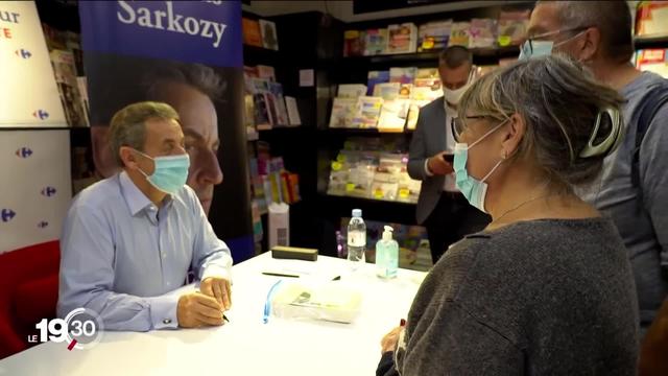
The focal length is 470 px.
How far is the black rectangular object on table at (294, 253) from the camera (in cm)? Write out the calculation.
Edge pixels: (271, 251), (318, 255)
Actual span across the line of sight ≈ 22.7 cm
Span in the image = √((318 − 271)² + (255 − 251)²) = 47 px
Distance = focal length × actual span / span in the image = 470 × 22.7 / 47 = 227.0 cm
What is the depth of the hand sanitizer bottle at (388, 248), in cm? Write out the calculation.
Edge pixels: (386, 225), (386, 279)
Actual span across the line of sight ≈ 22.8 cm
Span in the image = 279 − 225 = 54 px
Distance = focal length × actual span / span in the image = 470 × 22.8 / 54 = 198.4 cm
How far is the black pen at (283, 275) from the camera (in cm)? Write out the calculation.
Edge pixels: (261, 273), (299, 276)
Actual span across the line of sight ≈ 16.3 cm
Span in the image = √((299 − 261)² + (276 − 273)²) = 38 px
Distance = focal length × actual span / span in the image = 470 × 16.3 / 38 = 201.6 cm
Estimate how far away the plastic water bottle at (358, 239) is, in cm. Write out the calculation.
Edge pixels: (356, 208), (356, 270)
Actual span across the line of sight ≈ 28.8 cm
Span in the image = 270 − 208 = 62 px
Distance = focal length × actual span / span in the image = 470 × 28.8 / 62 = 218.3 cm
